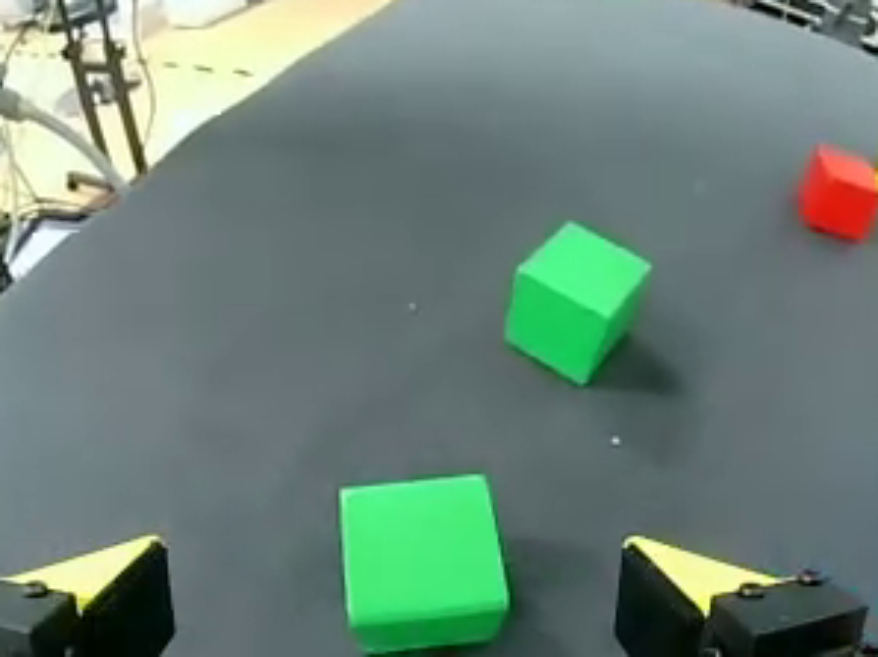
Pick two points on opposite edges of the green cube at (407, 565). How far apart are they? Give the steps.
Physical size ≈ 3.0 cm
Opposite edges: (342, 572), (501, 556)
Size in pixels = sqrt((501 - 342)^2 + (572 - 556)^2) = 160 px
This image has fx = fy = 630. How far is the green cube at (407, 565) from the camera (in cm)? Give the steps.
Depth = focal length * physical size / size in pixels = 630 * 3.0 / 160 = 11.8 cm
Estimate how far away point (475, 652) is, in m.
0.127
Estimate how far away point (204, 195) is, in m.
0.247
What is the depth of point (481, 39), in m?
0.369
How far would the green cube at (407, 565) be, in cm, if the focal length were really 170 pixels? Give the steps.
Depth = focal length * physical size / size in pixels = 170 * 3.0 / 160 = 3.2 cm
